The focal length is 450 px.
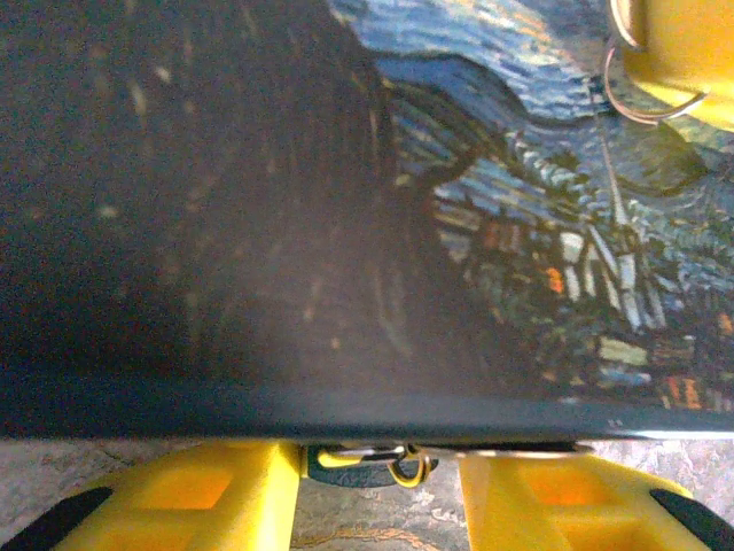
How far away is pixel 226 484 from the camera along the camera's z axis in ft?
0.228

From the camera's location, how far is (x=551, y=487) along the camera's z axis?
70 mm

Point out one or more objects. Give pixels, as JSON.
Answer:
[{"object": "padlock", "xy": [401, 465]}, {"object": "box", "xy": [231, 230]}]

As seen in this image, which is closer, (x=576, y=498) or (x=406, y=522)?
(x=576, y=498)

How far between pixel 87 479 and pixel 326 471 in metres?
0.047

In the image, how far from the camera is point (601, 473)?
0.220 ft

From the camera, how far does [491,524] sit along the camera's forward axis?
7.0cm

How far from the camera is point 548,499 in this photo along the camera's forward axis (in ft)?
0.231

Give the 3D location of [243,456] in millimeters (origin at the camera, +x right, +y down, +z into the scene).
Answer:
(-20, 30, 74)

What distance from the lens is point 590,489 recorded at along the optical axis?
0.068 meters

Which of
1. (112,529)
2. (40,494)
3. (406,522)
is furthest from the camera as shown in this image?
(406,522)

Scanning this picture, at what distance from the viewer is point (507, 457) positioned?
0.237 feet

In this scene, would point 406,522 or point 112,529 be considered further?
point 406,522

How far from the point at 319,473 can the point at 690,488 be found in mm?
157

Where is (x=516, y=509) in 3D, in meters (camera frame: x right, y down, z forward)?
(0.020, 0.031, 0.059)

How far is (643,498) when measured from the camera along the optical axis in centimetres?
6.0

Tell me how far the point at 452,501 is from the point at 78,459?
0.088m
